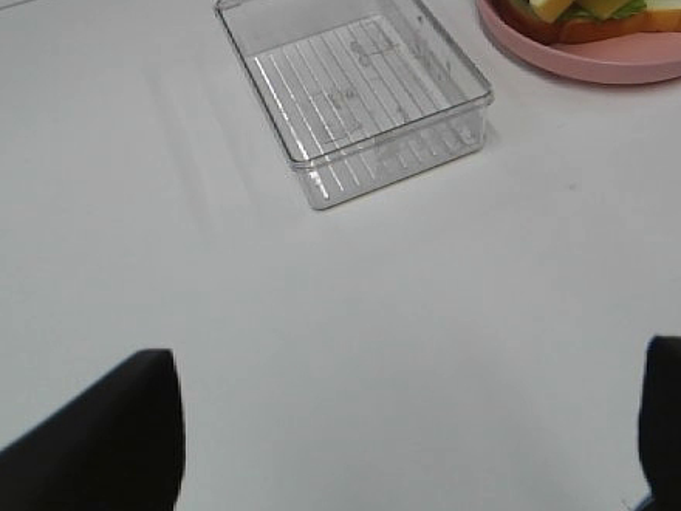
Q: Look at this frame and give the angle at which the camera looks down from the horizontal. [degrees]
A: 52°
